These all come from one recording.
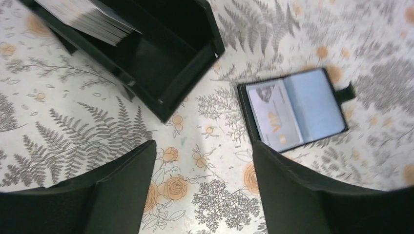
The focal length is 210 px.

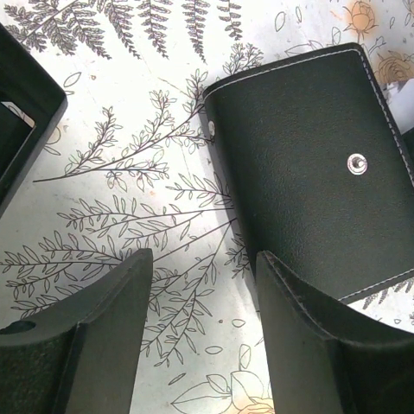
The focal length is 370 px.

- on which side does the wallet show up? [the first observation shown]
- Right.
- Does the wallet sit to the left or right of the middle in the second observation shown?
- Right.
